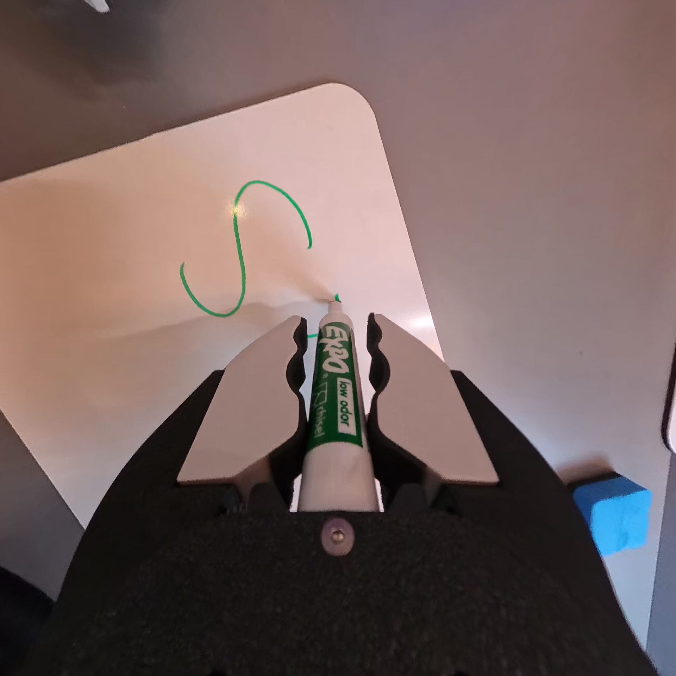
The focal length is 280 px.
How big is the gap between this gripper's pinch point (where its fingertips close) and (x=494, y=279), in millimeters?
109

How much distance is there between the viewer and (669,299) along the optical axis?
0.673ft

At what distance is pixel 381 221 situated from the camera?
0.161 meters

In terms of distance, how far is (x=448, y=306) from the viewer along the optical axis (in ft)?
0.580

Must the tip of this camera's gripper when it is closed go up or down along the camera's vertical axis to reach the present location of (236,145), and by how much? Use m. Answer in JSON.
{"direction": "up", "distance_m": 0.088}

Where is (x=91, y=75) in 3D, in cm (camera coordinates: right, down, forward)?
(-11.1, -11.8, 12.8)

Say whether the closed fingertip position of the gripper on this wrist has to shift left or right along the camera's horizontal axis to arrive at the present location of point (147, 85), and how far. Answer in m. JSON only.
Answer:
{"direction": "left", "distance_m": 0.088}

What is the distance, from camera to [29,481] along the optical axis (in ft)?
0.495

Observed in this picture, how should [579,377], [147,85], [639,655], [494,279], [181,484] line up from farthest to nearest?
[579,377] → [494,279] → [147,85] → [181,484] → [639,655]

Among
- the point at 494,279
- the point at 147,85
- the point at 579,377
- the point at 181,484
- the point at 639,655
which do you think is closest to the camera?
the point at 639,655

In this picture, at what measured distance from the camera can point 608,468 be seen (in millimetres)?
223

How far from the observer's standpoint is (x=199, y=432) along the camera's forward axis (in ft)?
0.239

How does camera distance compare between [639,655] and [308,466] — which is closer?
[639,655]

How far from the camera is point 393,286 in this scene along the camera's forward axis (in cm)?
16.8

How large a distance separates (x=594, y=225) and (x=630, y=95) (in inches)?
3.04

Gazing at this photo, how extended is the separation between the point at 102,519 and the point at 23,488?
0.161m

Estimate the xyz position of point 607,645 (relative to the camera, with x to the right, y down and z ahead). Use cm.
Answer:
(3.9, 4.5, 4.1)

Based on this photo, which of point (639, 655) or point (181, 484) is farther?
point (181, 484)

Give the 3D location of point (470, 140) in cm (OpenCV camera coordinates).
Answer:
(7.6, -11.3, 16.2)

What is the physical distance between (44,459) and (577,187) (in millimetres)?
346

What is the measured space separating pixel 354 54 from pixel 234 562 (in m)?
0.208

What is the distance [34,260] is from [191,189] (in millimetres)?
81

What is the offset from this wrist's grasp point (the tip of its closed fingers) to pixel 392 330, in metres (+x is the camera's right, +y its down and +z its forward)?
(0.022, 0.005, -0.030)

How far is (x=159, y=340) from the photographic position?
0.151m

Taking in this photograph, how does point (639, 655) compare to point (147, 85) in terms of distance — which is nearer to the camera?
point (639, 655)

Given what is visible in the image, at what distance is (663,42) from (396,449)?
294 millimetres

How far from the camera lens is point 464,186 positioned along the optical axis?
0.166m
